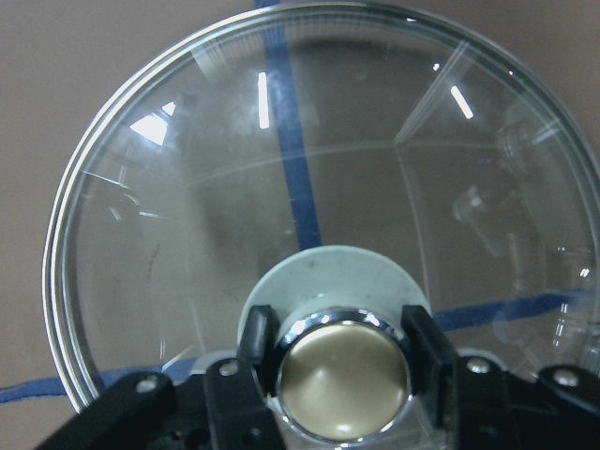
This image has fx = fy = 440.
Prompt: At what distance from the camera does the point at 348,423 appear?
[A] 12.6 centimetres
[B] 20.7 centimetres
Response: A

Prompt: what is distance between the point at 36,132 and the point at 163,307
[A] 6.5 centimetres
[B] 17.7 centimetres
[C] 9.0 centimetres
[D] 12.7 centimetres
Response: C

Prompt: If I'm looking through this camera, how far away is the point at 124,410?
[A] 9.4 centimetres
[B] 1.3 centimetres
[C] 2.5 centimetres
[D] 4.8 centimetres
Response: A

Prompt: What's the camera's distance to the point at 38,175?
[A] 10.2 centimetres
[B] 18.5 centimetres
[C] 33.5 centimetres
[D] 60.9 centimetres
Response: B

Prompt: Can you measure the point at 348,423 to the point at 124,410?
[A] 6.3 centimetres
[B] 4.2 centimetres
[C] 1.8 centimetres
[D] 2.8 centimetres
Response: A

Prompt: Report the point-to-point distance between the point at 579,239 and the point at 572,156.
[A] 10.0 centimetres
[B] 6.1 centimetres
[C] 3.7 centimetres
[D] 16.6 centimetres
Response: C

